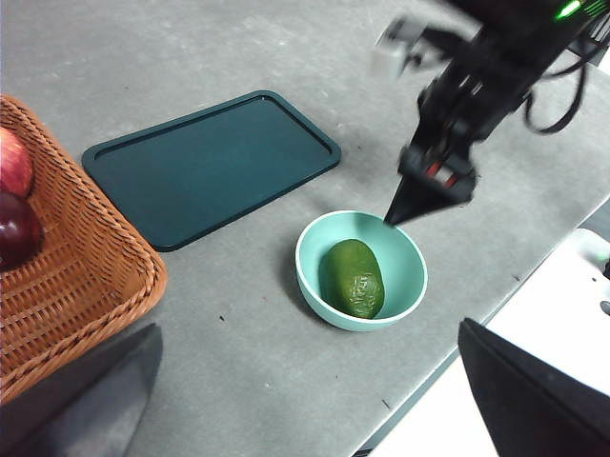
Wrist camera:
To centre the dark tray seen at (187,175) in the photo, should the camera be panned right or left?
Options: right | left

left

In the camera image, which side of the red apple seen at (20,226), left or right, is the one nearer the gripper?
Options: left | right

right

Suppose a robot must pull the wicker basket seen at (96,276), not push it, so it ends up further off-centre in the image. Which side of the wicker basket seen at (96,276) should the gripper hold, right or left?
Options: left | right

left

